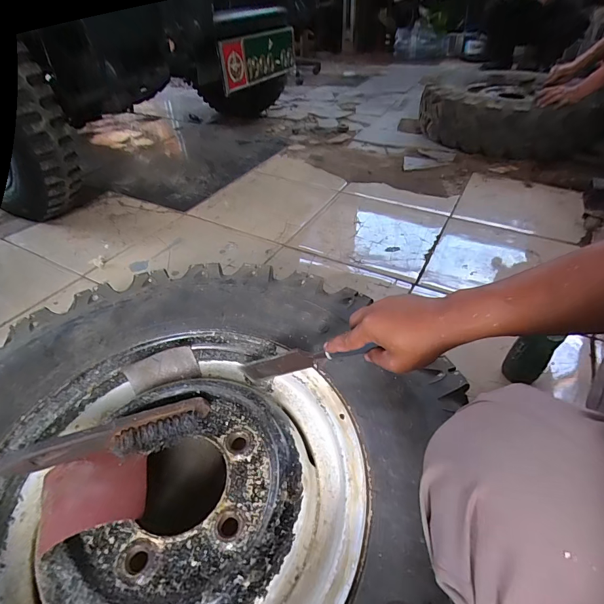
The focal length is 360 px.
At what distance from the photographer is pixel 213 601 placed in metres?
0.344

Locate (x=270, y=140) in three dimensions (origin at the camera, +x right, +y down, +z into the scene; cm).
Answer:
(-15.3, -79.4, 178.7)

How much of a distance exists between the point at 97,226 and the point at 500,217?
133.2 centimetres

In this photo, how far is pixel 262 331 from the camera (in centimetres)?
57.4

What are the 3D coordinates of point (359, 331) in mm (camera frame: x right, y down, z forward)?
(61, 32, 387)

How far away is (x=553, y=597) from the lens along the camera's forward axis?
0.174 metres

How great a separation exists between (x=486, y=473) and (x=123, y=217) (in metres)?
1.325

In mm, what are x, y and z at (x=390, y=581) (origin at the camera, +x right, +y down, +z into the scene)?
(81, 255, 332)

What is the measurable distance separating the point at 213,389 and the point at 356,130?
1.667 metres

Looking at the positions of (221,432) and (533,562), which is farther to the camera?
(221,432)

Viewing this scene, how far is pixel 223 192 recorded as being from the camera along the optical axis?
135.4 centimetres

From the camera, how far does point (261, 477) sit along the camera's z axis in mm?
444

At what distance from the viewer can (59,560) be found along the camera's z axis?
1.210 feet

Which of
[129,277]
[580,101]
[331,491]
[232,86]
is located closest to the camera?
[331,491]

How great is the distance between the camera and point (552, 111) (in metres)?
1.408

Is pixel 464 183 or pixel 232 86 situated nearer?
pixel 232 86

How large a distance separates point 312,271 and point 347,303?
38.4 centimetres

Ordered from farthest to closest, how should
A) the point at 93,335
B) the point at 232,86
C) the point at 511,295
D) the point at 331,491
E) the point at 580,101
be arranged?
1. the point at 580,101
2. the point at 232,86
3. the point at 93,335
4. the point at 331,491
5. the point at 511,295

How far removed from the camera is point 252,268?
681 millimetres

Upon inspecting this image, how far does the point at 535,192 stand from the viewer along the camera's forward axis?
1.274 metres

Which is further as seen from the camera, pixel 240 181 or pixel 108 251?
pixel 240 181

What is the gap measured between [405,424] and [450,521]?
0.725 feet

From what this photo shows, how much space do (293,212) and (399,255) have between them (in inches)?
16.50
